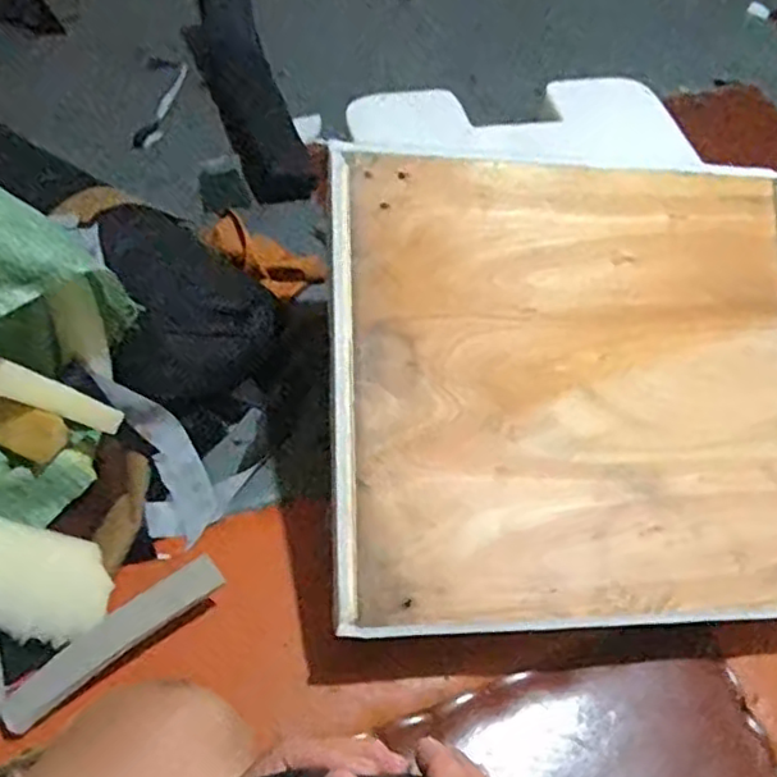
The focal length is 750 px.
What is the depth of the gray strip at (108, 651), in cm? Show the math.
Edge pixels: (1, 724), (216, 565)
Actual size ≈ 26.6 cm
Size in the image = √((216 - 1)² + (724 - 565)²) = 267 px
Depth = focal length · actual size / size in the image = 750 · 26.6 / 267 = 74.7 cm
